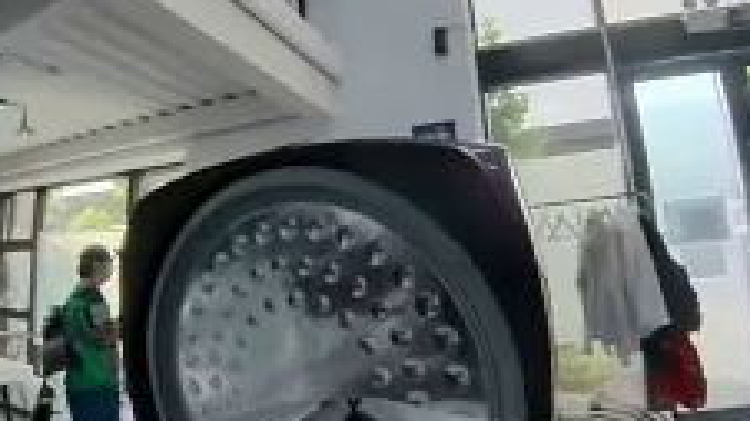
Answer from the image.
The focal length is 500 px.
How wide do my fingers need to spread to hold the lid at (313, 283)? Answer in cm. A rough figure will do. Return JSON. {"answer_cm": 12}
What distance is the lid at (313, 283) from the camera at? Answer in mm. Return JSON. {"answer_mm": 258}
